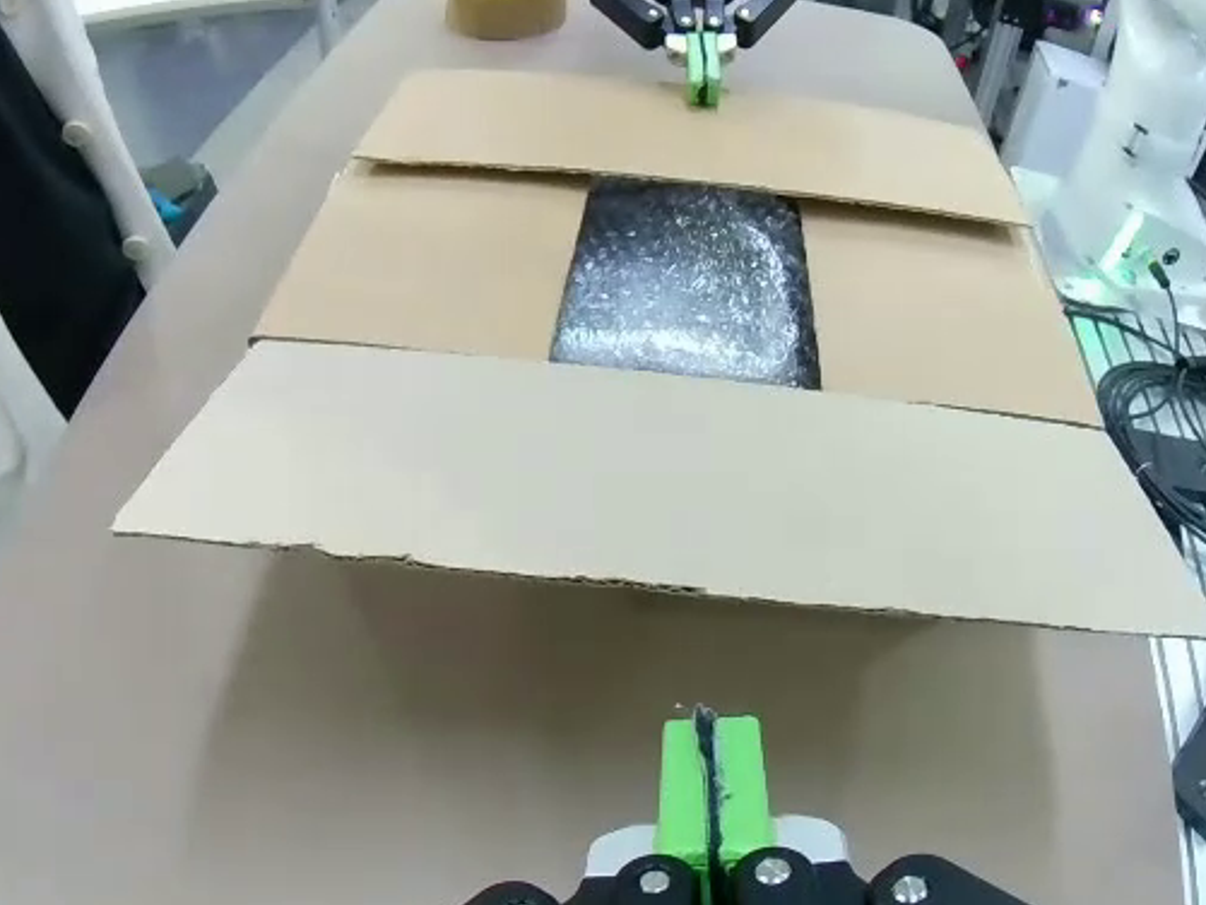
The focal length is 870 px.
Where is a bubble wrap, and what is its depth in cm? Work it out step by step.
Location: (689, 282)
Edges: (571, 267), (808, 292)
Span in the image = sqrt((808 - 571)^2 + (292 - 267)^2) = 238 px
True span: about 10.2 cm
Depth = focal length * true span / span in the image = 870 * 10.2 / 238 = 37.3 cm
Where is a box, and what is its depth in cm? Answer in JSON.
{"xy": [395, 420], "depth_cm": 27.8}
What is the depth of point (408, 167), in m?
0.396
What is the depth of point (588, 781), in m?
0.338
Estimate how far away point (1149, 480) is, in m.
0.612
